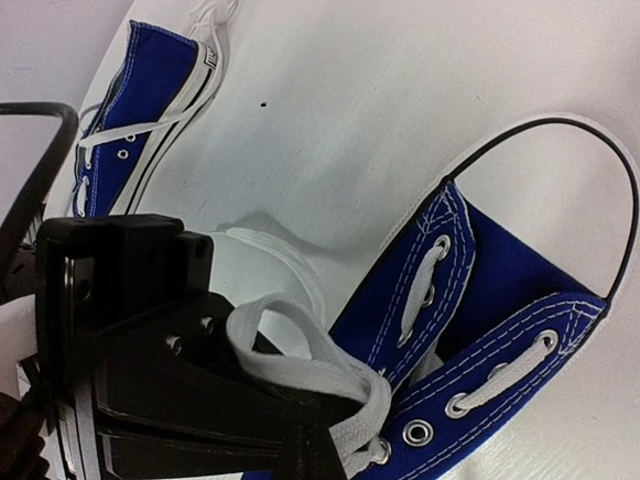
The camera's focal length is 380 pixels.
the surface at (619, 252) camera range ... 3.8 in
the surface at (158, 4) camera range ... 14.9 in
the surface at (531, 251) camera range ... 4.2 in
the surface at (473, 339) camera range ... 4.5 in
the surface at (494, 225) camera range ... 4.6 in
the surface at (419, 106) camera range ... 7.1 in
